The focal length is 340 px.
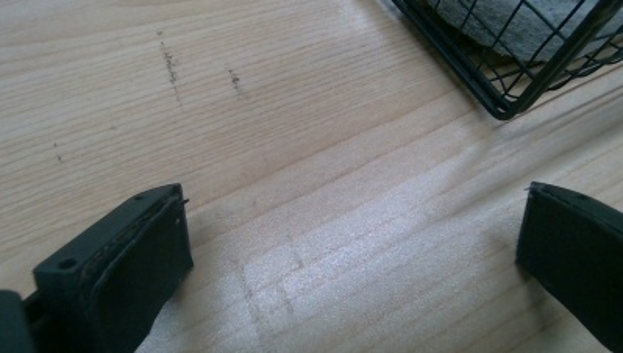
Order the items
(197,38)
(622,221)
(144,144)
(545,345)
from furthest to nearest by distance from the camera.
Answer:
(197,38) → (144,144) → (545,345) → (622,221)

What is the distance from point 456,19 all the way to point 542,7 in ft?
0.09

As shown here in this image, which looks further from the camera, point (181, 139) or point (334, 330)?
point (181, 139)

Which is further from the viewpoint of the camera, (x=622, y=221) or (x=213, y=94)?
(x=213, y=94)

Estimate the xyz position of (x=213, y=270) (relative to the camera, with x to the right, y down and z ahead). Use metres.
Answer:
(-0.028, 0.027, 0.097)

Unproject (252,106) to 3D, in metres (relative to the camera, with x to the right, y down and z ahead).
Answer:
(-0.021, -0.025, 0.122)

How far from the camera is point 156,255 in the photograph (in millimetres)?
73

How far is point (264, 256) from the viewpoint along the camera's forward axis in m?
0.10

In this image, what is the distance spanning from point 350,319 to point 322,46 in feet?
0.33

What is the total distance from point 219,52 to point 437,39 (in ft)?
0.28

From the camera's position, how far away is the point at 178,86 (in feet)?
0.42

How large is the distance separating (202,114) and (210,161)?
20 millimetres

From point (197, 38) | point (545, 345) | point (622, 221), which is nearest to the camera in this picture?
point (622, 221)

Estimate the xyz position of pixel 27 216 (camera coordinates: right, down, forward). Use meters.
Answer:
(-0.088, 0.012, 0.105)

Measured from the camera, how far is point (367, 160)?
11.2 cm

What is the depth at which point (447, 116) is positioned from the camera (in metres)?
0.12

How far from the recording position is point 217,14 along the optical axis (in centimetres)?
14.5

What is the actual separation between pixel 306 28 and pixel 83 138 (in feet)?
0.30

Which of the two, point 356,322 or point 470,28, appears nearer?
point 356,322

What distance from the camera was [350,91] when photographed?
0.408 feet

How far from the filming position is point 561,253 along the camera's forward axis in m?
0.07

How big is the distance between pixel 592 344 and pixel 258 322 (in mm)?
87

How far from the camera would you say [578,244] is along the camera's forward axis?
0.220ft
